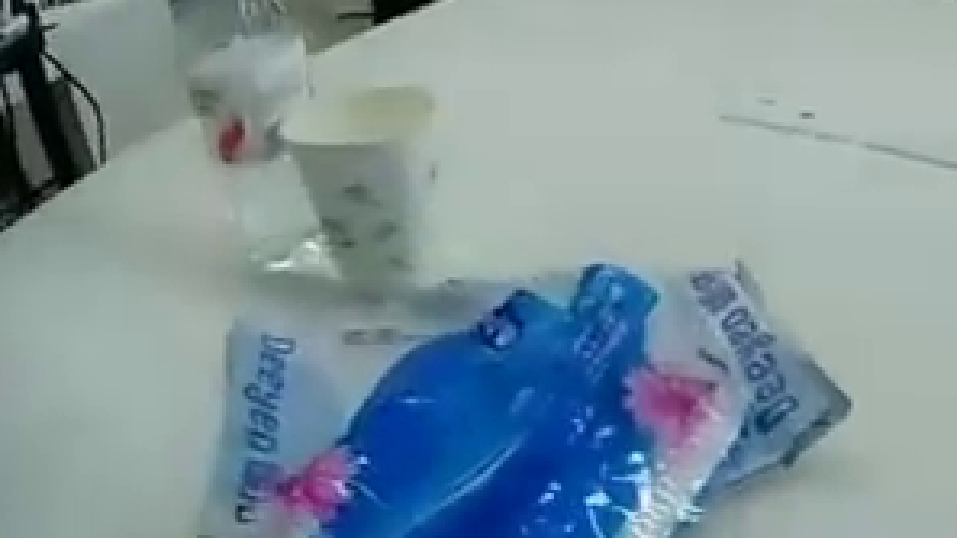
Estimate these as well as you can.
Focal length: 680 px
- Work out how long the cup seen at (356, 143) is. Measure in inches.
- 3.4 inches.
